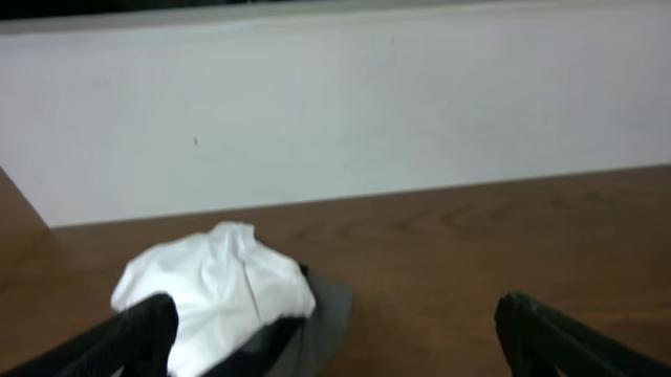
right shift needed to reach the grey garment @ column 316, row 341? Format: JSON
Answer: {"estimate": false}
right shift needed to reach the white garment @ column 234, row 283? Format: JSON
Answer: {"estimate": false}
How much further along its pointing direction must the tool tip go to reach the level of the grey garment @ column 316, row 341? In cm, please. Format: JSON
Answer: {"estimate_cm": 25.4}
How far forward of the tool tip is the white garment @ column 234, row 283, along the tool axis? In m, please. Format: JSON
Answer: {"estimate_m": 0.234}
